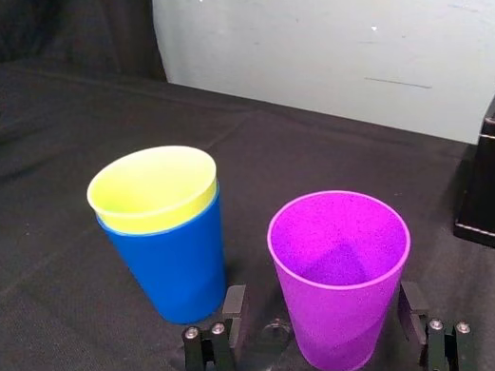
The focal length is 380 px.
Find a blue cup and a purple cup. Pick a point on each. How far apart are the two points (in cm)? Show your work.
Blue cup: at (176, 263), depth ≈ 18.8 cm
Purple cup: at (338, 244), depth ≈ 20.9 cm
Gap across the image ≈ 8.4 cm
Depth gap = 20.9 − 18.8 = 2.1 cm
Distance = √(gap across the image² + depth gap²) = √(8.4² + 2.1²) = 8.7 cm
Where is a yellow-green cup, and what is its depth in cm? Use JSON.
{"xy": [153, 189], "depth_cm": 22.1}
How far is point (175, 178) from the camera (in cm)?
22.1
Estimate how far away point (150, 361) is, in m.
0.207
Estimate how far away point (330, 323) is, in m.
0.161
